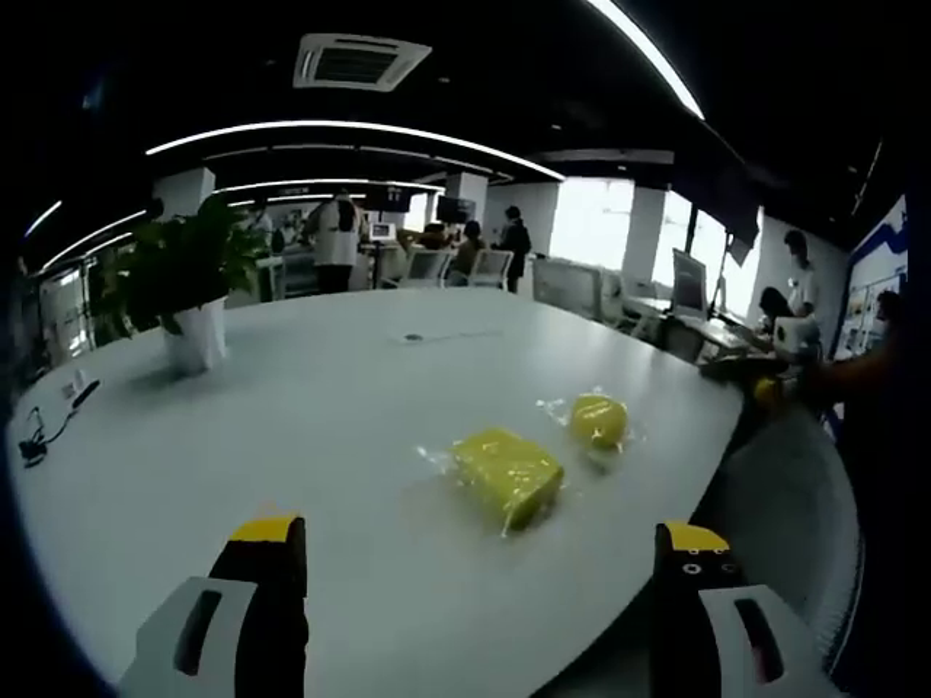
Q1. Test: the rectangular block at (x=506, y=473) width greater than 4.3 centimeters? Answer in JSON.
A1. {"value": true}

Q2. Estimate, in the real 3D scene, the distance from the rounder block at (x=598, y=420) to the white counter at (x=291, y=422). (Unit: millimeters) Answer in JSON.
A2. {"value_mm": 382}

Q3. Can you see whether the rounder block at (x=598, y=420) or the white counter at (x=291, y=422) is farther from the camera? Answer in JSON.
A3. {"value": "rounder block"}

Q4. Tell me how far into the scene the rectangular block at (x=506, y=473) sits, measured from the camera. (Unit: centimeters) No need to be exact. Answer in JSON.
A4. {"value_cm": 26}

